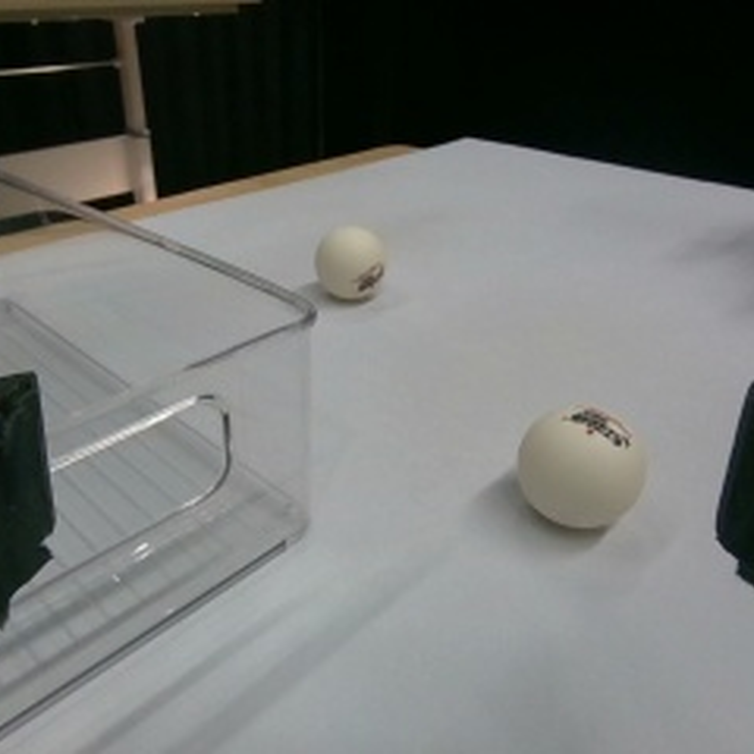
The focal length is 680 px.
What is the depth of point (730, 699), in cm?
17.6
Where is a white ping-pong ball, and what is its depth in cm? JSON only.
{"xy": [582, 469], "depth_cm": 20.8}
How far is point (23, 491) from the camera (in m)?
0.084
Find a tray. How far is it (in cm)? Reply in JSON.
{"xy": [124, 318], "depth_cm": 28.6}
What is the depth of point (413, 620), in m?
0.197
